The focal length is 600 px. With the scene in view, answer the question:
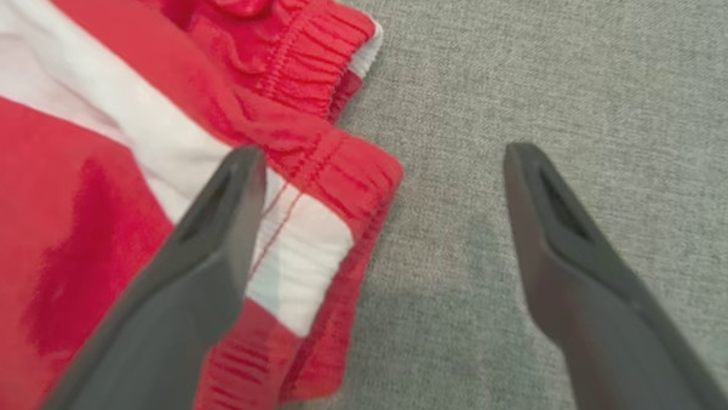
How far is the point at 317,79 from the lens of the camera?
0.452ft

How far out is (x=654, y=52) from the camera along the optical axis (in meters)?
0.174

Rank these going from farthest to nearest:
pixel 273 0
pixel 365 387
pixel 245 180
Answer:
1. pixel 365 387
2. pixel 273 0
3. pixel 245 180

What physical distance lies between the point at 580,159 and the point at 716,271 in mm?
47

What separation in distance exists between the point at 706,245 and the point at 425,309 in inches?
3.16

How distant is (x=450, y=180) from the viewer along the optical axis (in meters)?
0.169

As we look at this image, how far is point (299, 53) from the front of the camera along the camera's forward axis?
138 mm

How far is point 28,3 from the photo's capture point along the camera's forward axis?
11.4 cm

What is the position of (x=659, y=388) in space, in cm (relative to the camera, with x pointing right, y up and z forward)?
(3.2, -2.0, 6.8)

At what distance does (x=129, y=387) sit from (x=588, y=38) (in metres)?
0.157

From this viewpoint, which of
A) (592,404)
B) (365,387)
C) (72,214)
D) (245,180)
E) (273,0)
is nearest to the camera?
(592,404)

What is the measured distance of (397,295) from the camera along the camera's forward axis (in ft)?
0.545

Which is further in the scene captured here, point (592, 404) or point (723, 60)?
point (723, 60)

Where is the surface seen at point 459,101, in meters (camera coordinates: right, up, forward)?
(0.028, 0.030, 0.171)

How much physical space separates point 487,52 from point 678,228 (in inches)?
2.85

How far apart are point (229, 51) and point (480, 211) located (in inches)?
3.16

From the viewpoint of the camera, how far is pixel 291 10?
14.3 cm

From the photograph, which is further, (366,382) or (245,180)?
(366,382)

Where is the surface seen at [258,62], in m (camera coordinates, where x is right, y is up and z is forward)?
(-0.025, 0.034, 0.141)

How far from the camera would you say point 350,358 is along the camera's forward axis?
165 millimetres

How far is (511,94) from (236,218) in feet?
0.351

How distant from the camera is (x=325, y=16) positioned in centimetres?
14.2

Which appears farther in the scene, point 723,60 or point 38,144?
point 723,60
